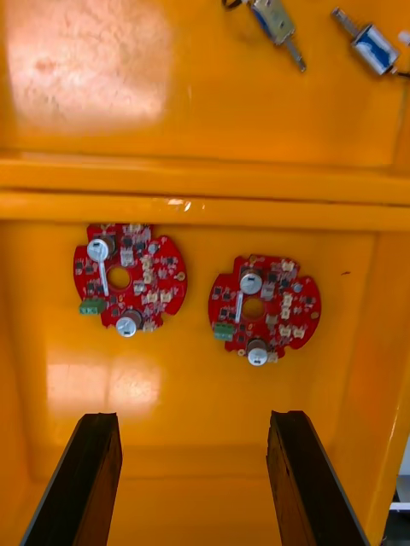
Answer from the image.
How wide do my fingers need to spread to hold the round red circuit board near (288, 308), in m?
0.091 m
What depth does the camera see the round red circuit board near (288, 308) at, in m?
0.270 m
